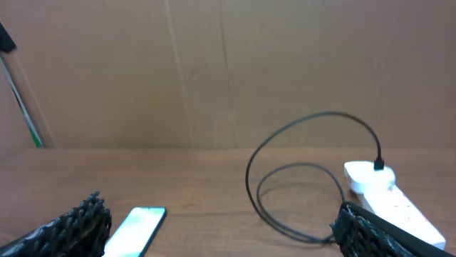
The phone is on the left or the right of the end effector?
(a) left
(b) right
a
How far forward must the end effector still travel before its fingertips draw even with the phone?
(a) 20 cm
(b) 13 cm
a
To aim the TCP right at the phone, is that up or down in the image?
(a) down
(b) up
a
